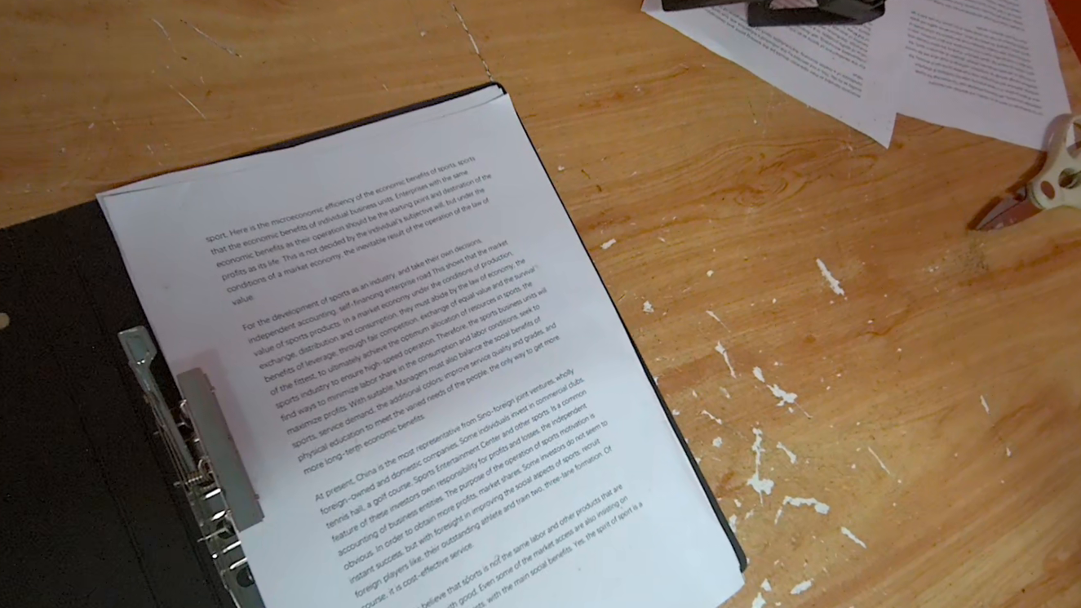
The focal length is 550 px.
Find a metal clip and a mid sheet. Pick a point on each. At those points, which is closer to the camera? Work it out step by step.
Metal clip: pixel (198, 441), depth: about 24.5 cm
Mid sheet: pixel (486, 547), depth: about 27.3 cm
Depths: 24.5 < 27.3
Closer: metal clip
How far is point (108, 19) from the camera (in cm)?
28.3
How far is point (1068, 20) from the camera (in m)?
0.568
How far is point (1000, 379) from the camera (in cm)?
39.2
